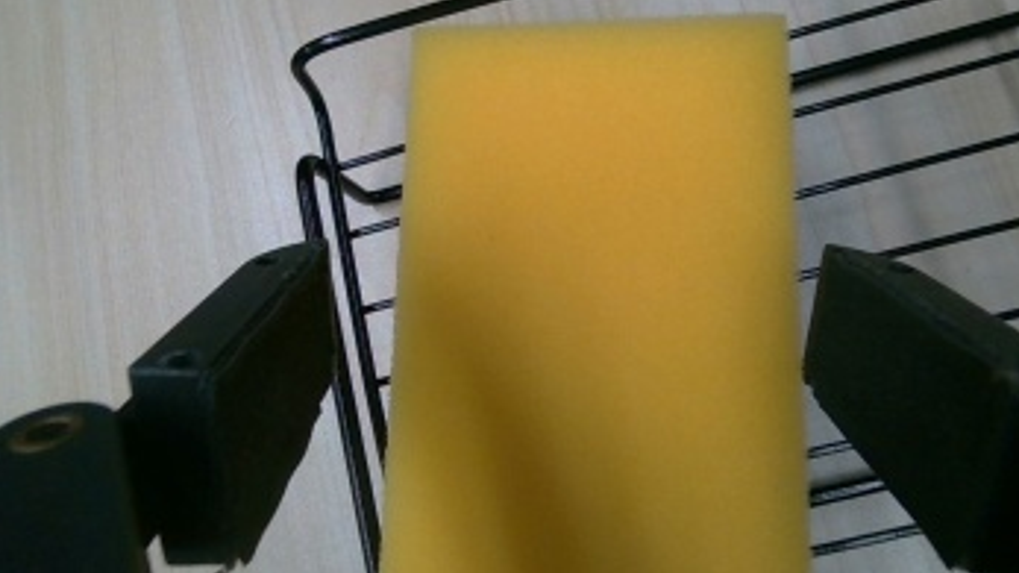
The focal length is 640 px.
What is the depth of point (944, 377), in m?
0.069
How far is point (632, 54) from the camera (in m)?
0.118
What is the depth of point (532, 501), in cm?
10.3
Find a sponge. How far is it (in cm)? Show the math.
Pixel: (597, 304)
Edges: (400, 298), (794, 298)
Size in the image = 794 − 400 = 394 px
Real size ≈ 6.4 cm
Depth = focal length × real size / size in the image = 640 × 6.4 / 394 = 10.4 cm
